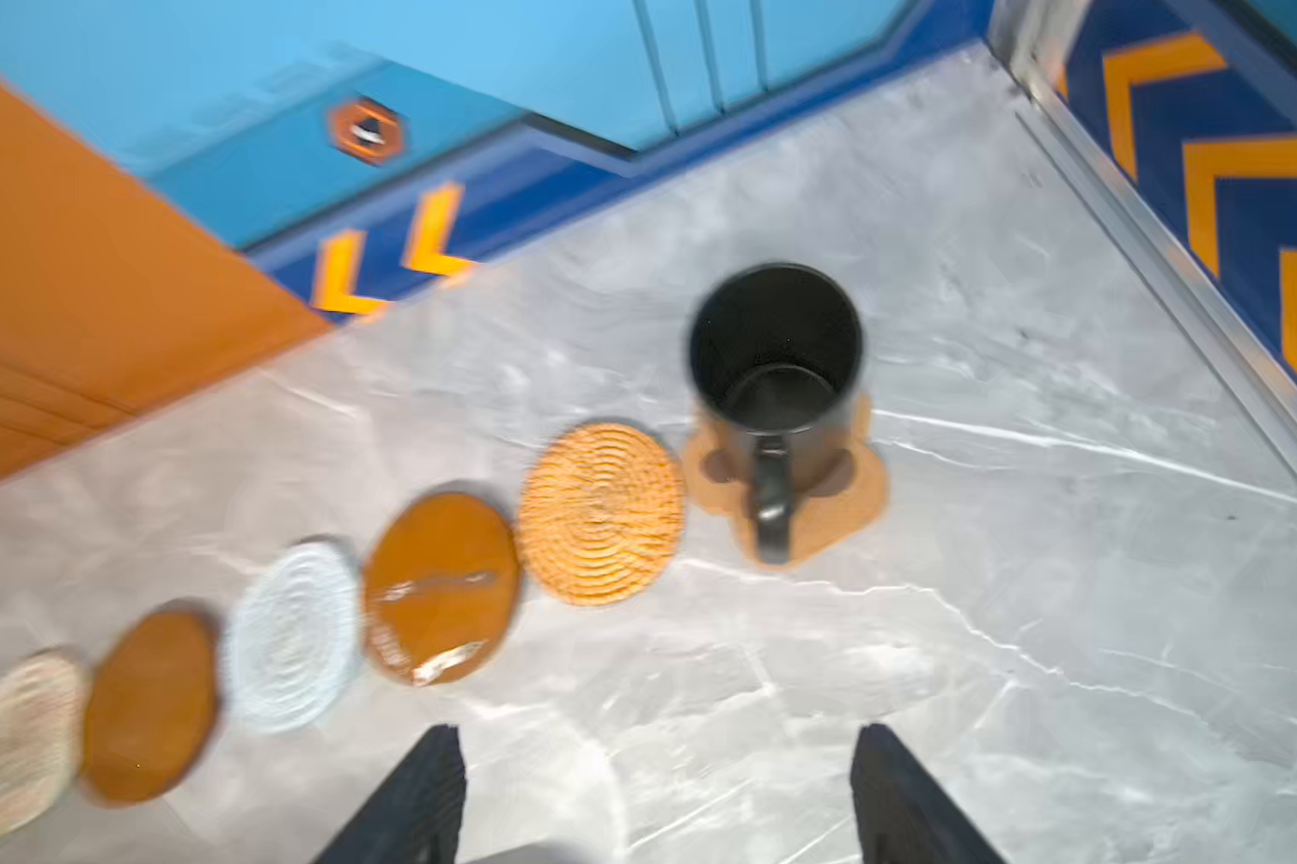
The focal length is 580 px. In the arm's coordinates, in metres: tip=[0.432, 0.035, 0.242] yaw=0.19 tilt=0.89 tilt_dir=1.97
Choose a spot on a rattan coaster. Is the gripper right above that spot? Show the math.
Rattan coaster: at (602, 508)
Going straight down, the gripper lands at: (770, 704)
Error right in the image ≈ -0.094 m
Error up in the image ≈ 0.104 m
Image right, in the arm's axes = (cos(yaw), sin(yaw)) = (cos(0.19), sin(0.19)) = (0.982, 0.189)
Image up, in the arm's axes = (-sin(yaw), cos(yaw)) = (-0.189, 0.982)
Move = error right × image right + error up × image up = -0.094 × (0.982, 0.189) + 0.104 × (-0.189, 0.982) = (-0.112, 0.084) m
Target = tip + move = (0.432, 0.035) + (-0.112, 0.084) = (0.320, 0.119) m
Length of the move = √((-0.112)² + 0.084²) = 0.140 m
Lined up (within 0.02 m)? 0.140 ≥ 0.02, so no
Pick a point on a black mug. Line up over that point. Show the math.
Black mug: at (774, 349)
Going straight down, the gripper lands at: (770, 704)
Error right in the image ≈ 0.018 m
Error up in the image ≈ 0.169 m
Image right, in the arm's axes = (cos(yaw), sin(yaw)) = (cos(0.19), sin(0.19)) = (0.982, 0.189)
Image up, in the arm's axes = (-sin(yaw), cos(yaw)) = (-0.189, 0.982)
Move = error right × image right + error up × image up = 0.018 × (0.982, 0.189) + 0.169 × (-0.189, 0.982) = (-0.014, 0.169) m
Target = tip + move = (0.432, 0.035) + (-0.014, 0.169) = (0.418, 0.204) m
Length of the move = √((-0.014)² + 0.169²) = 0.170 m
Lined up to begin with (within 0.02 m)? 0.170 ≥ 0.02, so no
